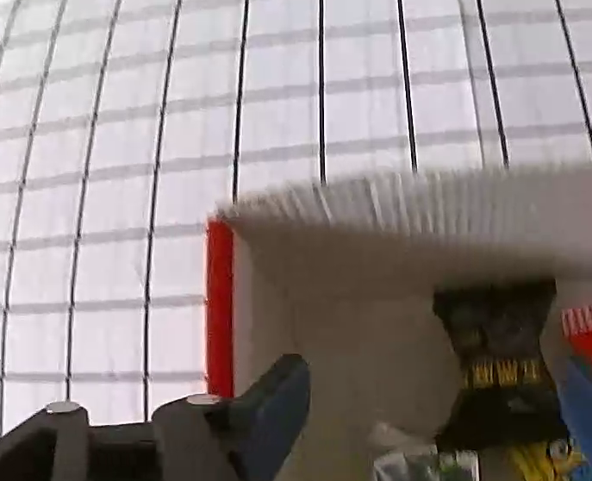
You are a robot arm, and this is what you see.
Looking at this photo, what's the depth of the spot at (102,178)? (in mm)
Maybe 364 mm.
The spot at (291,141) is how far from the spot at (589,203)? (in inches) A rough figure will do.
I get 7 in.
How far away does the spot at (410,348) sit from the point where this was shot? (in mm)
Approximately 290 mm.
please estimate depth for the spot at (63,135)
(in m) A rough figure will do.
Its depth is about 0.38 m.
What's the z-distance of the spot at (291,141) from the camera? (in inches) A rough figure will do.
About 14 in.
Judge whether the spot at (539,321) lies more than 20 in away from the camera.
No
